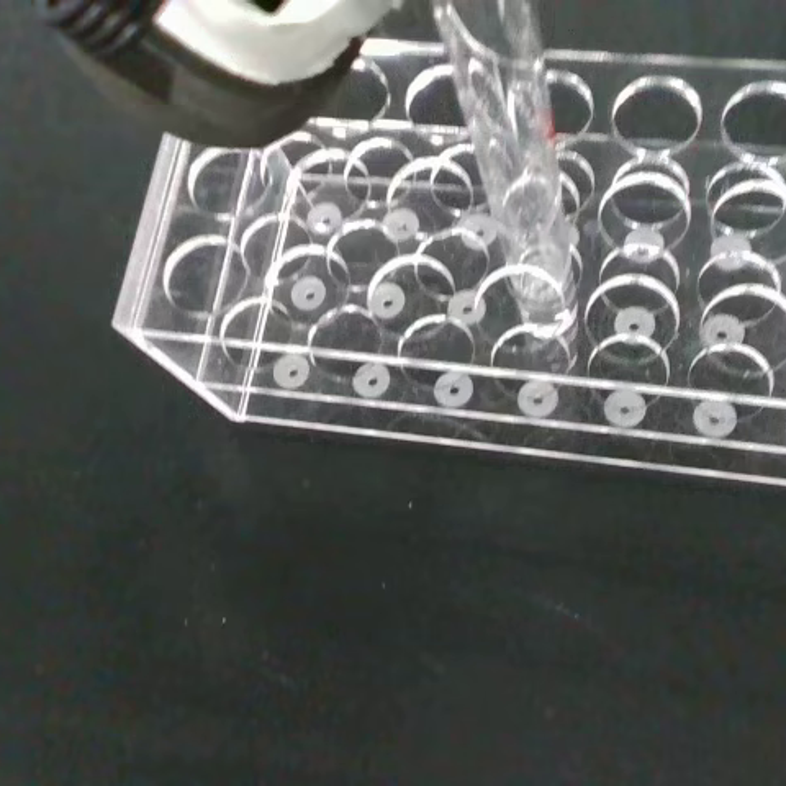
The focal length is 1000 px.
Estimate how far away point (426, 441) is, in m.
0.282
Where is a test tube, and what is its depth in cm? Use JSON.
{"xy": [492, 36], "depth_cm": 15.9}
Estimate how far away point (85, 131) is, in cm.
33.2
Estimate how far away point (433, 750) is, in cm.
25.7
